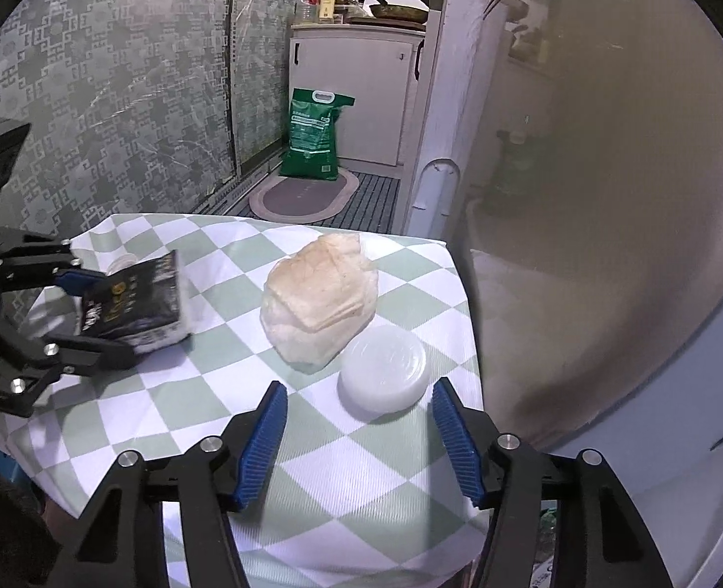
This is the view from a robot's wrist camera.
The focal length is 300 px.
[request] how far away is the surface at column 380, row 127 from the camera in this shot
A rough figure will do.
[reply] 121 centimetres
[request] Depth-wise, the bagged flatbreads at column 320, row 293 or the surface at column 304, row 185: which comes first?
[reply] The bagged flatbreads at column 320, row 293
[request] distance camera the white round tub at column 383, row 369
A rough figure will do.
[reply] 12 centimetres
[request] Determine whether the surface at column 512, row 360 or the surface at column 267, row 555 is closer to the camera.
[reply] The surface at column 267, row 555
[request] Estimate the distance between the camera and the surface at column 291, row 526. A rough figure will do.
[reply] 8 centimetres
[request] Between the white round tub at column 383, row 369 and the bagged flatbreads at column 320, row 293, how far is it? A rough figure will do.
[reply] 5 centimetres
